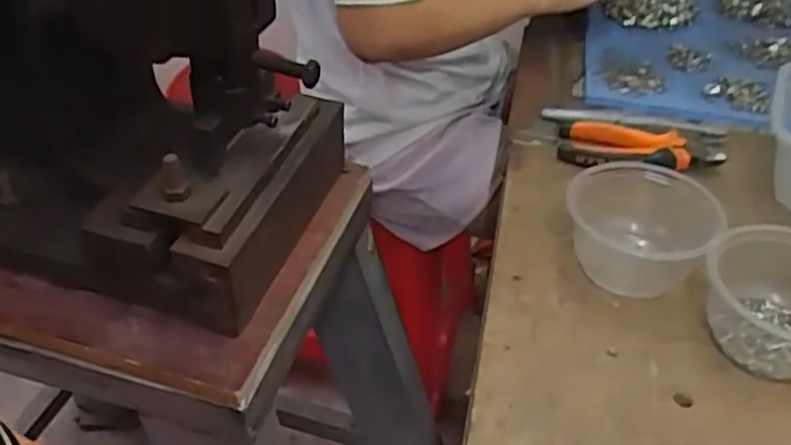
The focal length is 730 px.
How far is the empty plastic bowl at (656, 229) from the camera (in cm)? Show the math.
Endpoints: (573, 227), (727, 227)
Actual span: about 12.2 cm
Apparent span = 727 - 573 = 154 px
Distance = focal length * actual span / apparent span = 730 * 12.2 / 154 = 57.8 cm
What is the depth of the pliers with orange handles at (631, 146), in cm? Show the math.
Endpoints: (557, 147), (725, 154)
Actual span: about 16.2 cm
Apparent span = sqrt((725 - 557)^2 + (154 - 147)^2) = 168 px
Distance = focal length * actual span / apparent span = 730 * 16.2 / 168 = 70.4 cm
